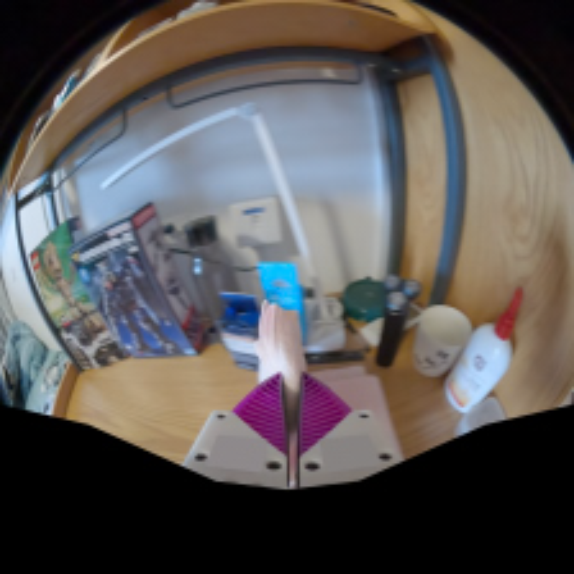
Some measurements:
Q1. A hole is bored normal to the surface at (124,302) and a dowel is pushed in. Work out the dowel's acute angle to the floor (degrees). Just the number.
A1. 3

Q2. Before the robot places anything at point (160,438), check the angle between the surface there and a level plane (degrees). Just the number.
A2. 0

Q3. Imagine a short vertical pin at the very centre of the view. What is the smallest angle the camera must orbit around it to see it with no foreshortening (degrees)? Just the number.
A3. 33

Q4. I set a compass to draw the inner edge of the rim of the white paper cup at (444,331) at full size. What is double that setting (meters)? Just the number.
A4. 0.09

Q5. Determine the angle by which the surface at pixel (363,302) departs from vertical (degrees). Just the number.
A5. 89

